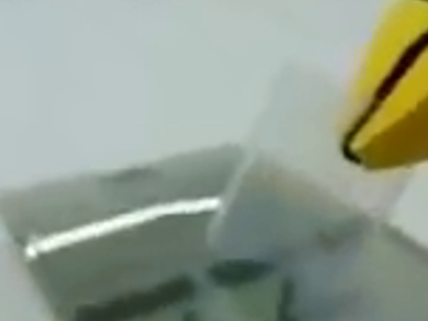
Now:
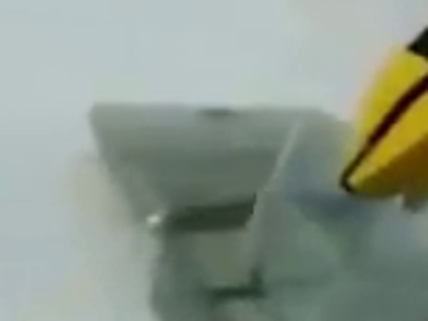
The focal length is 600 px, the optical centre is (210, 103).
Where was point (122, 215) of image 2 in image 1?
[45, 310]
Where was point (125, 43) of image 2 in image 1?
[32, 103]
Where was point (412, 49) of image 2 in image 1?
moved
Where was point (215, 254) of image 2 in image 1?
out of view
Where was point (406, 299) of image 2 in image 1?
out of view
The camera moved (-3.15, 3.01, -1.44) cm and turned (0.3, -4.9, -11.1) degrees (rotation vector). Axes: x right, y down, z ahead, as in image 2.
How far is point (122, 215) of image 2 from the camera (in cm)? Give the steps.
In image 1: (45, 310)
Lens distortion: too large to triangulate
Depth ≈ 30.2 cm
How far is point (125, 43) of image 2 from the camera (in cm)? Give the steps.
In image 1: (32, 103)
Lens distortion: too large to triangulate
Depth ≈ 52.6 cm
